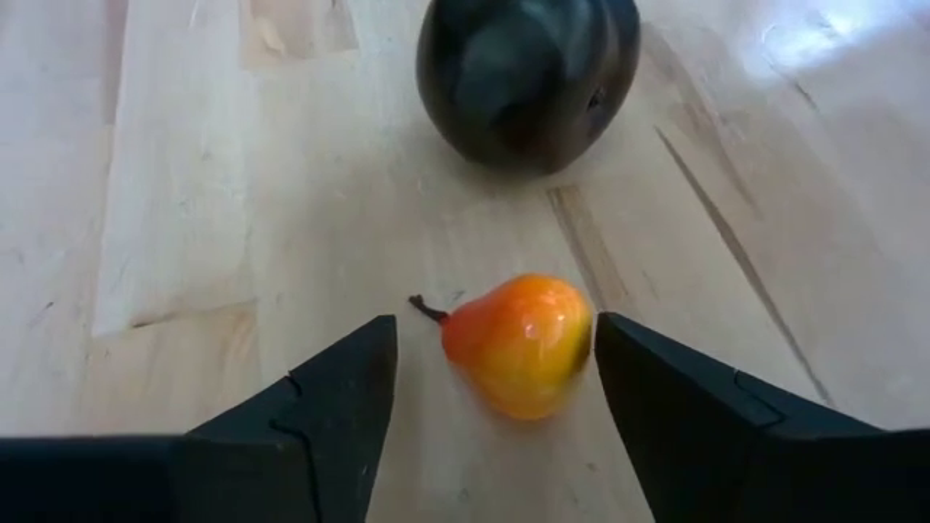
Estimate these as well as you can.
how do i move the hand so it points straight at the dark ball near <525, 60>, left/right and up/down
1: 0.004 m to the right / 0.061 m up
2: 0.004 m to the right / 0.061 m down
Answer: 1: 0.004 m to the right / 0.061 m up
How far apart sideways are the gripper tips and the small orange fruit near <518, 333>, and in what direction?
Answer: 0.001 m to the right.
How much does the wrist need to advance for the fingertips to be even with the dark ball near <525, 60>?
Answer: 0.018 m.
